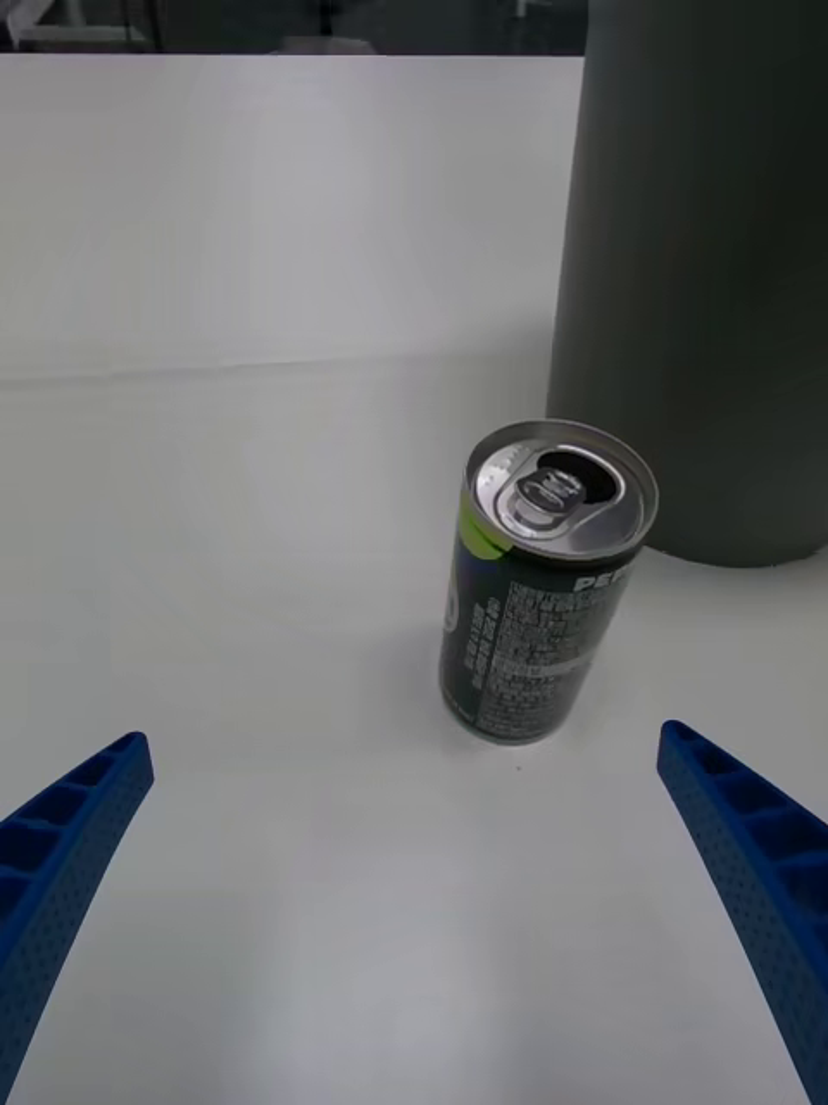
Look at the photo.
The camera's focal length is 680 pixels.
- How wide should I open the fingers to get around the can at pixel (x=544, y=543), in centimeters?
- I'd estimate 4.9 centimeters.
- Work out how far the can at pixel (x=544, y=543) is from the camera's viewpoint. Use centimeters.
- Approximately 17.4 centimeters.
